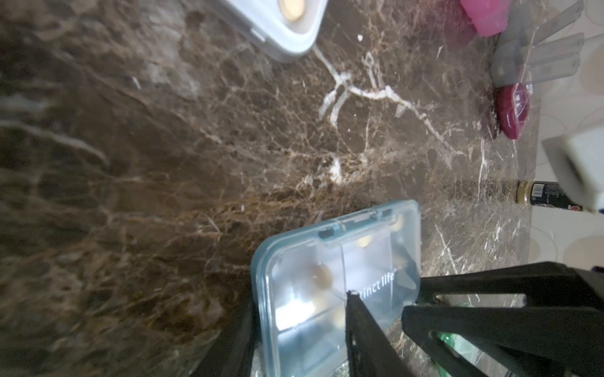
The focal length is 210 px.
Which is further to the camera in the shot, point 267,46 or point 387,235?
point 387,235

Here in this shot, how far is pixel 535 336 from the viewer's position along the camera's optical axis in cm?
8.6

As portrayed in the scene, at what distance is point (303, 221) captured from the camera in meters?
0.112

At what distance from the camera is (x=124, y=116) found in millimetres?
70

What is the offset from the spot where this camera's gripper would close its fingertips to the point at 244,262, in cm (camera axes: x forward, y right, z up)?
(0.0, -2.5, 1.9)

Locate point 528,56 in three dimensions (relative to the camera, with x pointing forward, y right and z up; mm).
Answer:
(247, 269, 145)

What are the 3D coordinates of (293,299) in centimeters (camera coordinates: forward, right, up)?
(9.5, -0.2, -4.7)

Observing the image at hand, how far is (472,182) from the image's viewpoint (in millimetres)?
238

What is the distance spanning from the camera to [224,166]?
0.088 m

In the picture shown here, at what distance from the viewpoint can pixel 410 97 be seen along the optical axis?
0.525 feet

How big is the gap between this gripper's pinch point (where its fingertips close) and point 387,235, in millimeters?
64

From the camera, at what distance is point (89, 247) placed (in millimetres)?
67

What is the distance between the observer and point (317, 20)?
0.092 m

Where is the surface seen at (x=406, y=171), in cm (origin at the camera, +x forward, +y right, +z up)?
(16.3, 8.3, 1.3)

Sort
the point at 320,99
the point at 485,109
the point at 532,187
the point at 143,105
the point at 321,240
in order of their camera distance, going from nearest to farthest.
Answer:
the point at 143,105
the point at 321,240
the point at 320,99
the point at 485,109
the point at 532,187

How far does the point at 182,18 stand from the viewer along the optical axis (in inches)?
3.02

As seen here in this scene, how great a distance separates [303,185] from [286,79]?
0.049 m

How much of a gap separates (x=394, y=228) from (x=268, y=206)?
79mm

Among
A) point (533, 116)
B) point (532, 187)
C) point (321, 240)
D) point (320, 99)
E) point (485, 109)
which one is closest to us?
point (321, 240)

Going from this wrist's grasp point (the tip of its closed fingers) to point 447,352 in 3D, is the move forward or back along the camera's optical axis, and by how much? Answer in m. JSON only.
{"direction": "forward", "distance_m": 0.019}

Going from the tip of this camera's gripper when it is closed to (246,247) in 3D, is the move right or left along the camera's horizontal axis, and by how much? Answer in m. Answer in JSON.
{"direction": "left", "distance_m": 0.024}

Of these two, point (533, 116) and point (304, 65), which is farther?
point (533, 116)

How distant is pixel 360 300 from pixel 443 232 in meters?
0.164

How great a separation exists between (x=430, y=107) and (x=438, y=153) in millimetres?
39

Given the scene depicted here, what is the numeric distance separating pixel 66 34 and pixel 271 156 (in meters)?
0.072

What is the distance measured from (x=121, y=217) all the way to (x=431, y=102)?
216 millimetres
